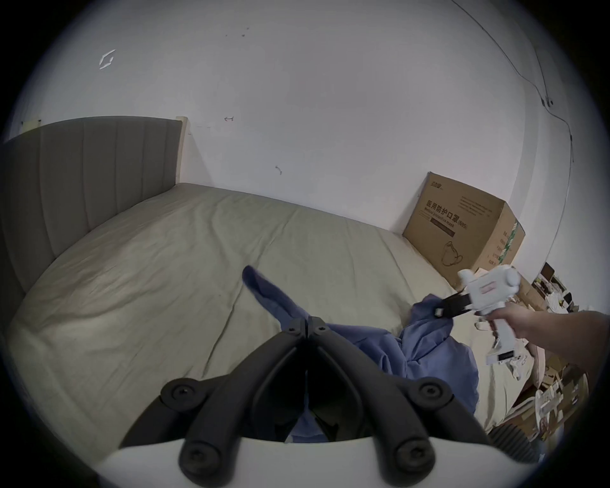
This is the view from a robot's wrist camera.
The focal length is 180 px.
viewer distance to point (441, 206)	33.8 inches
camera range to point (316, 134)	33.1 inches
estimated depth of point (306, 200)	40.0 inches
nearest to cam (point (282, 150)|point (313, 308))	Point (313, 308)
